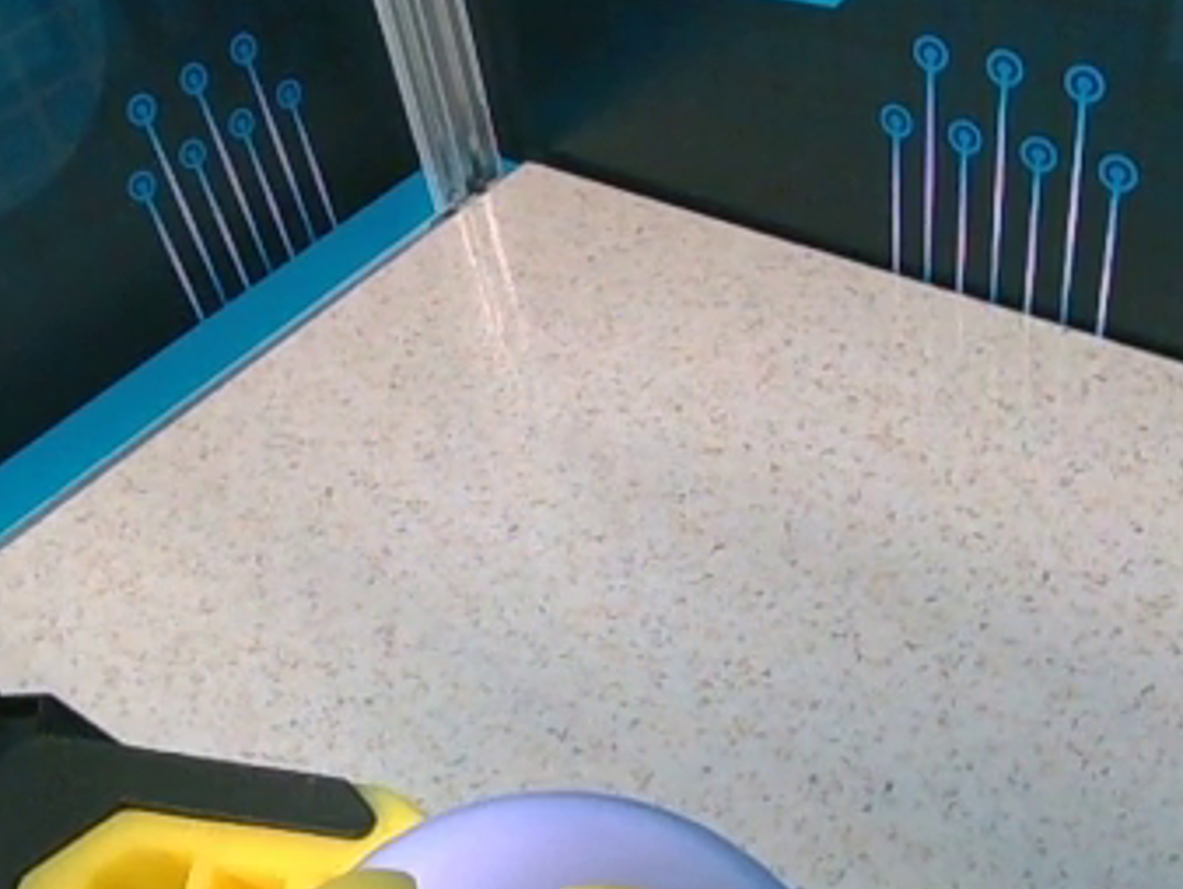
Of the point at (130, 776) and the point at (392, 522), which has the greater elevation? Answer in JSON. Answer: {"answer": "point at (130, 776)"}
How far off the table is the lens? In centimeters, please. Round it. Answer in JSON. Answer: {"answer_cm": 44}
